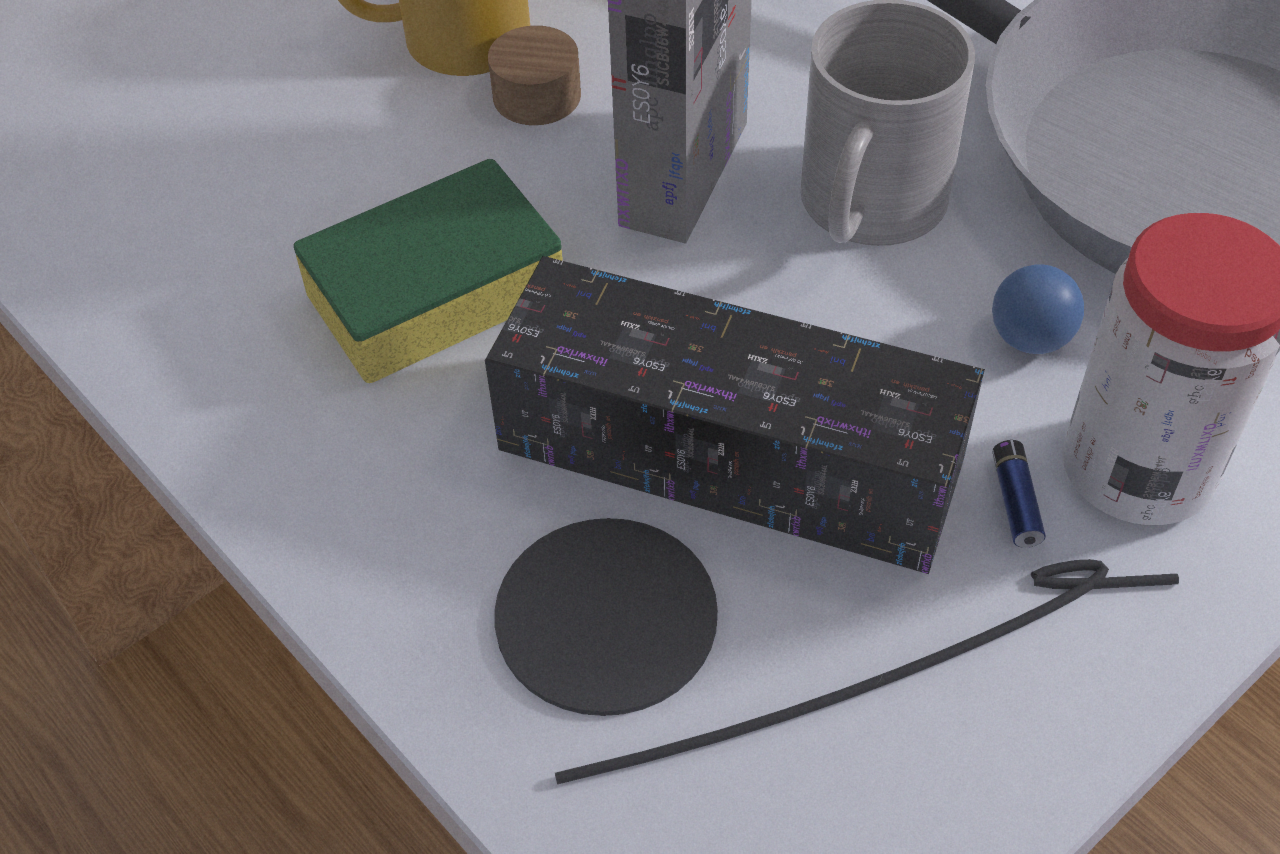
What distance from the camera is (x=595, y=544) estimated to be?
2.332 ft

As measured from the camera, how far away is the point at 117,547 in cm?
152.8

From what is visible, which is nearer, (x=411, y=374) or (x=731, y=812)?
(x=731, y=812)

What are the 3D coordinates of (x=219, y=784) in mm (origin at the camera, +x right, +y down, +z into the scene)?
(-404, 344, 1539)

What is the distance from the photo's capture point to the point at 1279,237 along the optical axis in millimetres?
815

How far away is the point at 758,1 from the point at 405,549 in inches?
16.61

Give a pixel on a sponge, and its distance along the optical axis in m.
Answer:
[425,268], 0.769 m

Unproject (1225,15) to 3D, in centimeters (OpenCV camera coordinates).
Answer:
(32.8, -23.0, 89.6)

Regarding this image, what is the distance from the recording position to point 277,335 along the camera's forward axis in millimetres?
796

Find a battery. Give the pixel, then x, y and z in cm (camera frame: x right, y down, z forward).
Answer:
(1018, 494), at (16.8, 3.0, 71.0)

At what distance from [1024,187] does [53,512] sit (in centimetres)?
96.7

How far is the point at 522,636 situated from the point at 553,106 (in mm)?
329

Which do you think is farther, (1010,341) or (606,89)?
(606,89)

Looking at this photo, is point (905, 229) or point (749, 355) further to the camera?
point (905, 229)

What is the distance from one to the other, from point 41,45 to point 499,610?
48.6cm

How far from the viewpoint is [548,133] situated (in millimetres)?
881

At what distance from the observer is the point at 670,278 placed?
2.668ft

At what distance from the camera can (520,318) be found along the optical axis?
27.94 inches

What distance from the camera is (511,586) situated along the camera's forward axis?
2.292 ft
